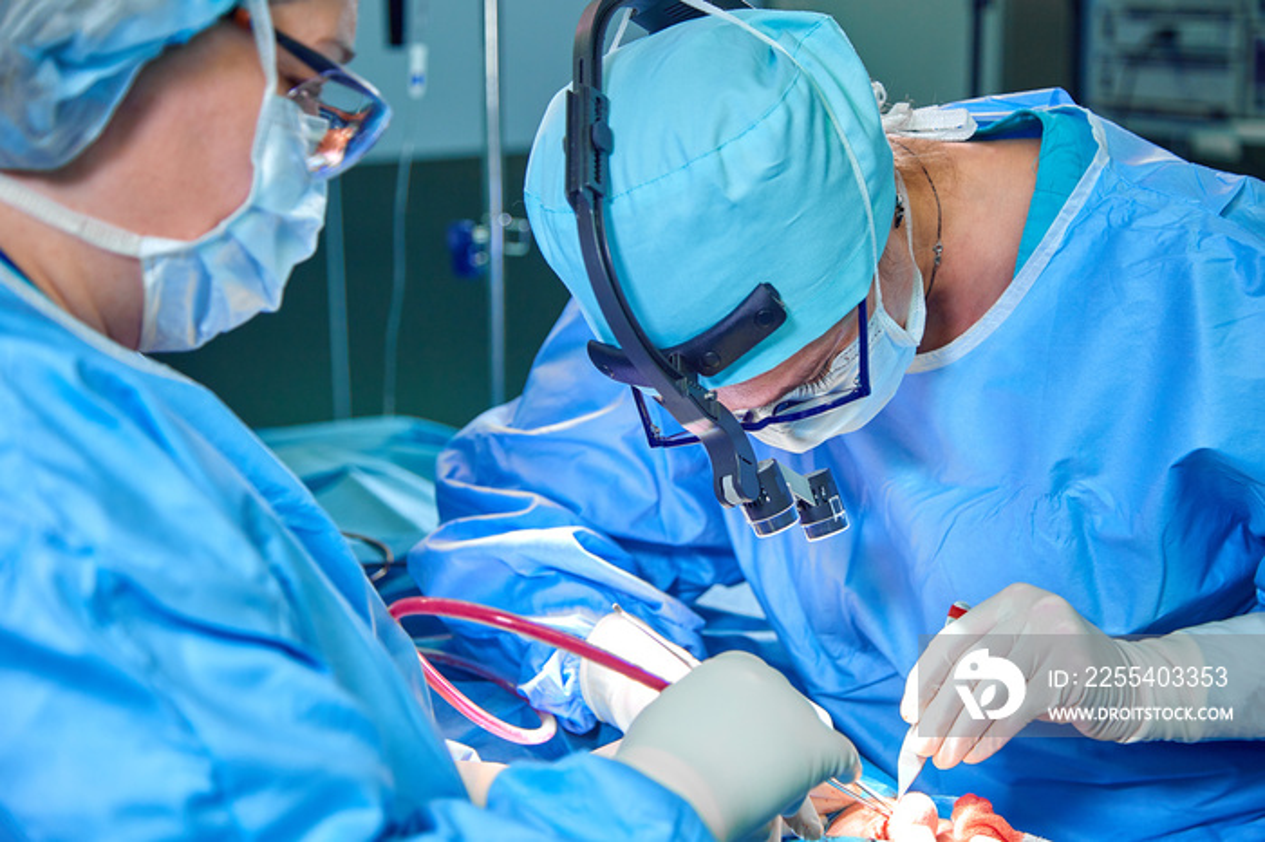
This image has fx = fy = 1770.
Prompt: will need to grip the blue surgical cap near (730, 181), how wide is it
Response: 7.7 inches

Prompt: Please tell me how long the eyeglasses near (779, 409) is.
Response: 5.6 inches

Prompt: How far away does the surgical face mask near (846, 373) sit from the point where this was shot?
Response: 42.9 inches

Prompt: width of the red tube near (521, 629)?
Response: 0.4 inches

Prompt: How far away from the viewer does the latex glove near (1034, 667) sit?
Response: 40.5 inches

